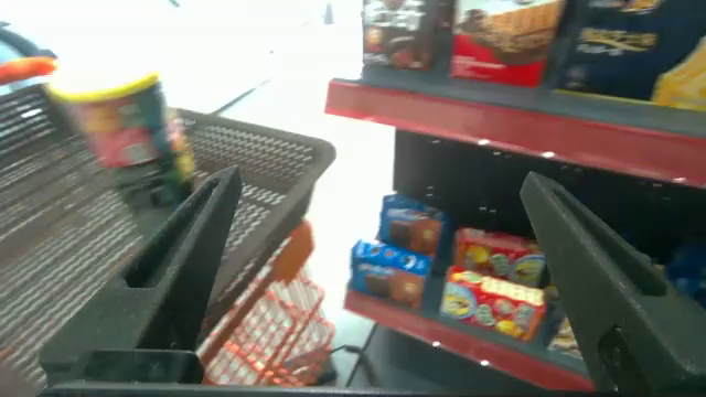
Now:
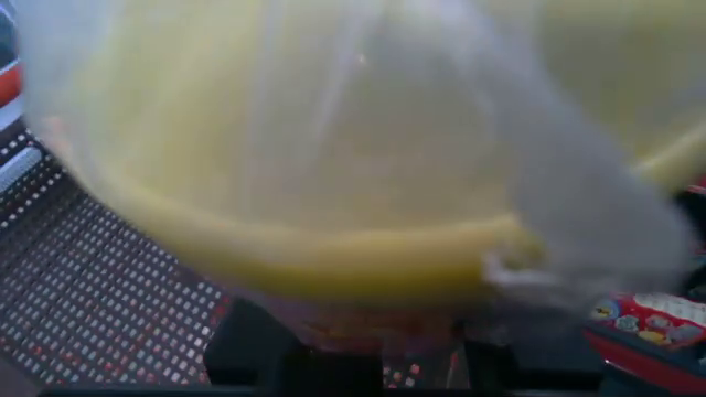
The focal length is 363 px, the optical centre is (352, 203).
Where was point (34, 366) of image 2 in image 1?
out of view
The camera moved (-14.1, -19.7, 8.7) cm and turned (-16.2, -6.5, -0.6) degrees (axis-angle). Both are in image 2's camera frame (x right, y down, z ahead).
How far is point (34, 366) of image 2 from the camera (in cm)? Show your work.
Match in image 1: out of view, so can't triangulate
Depth ≈ 32.3 cm
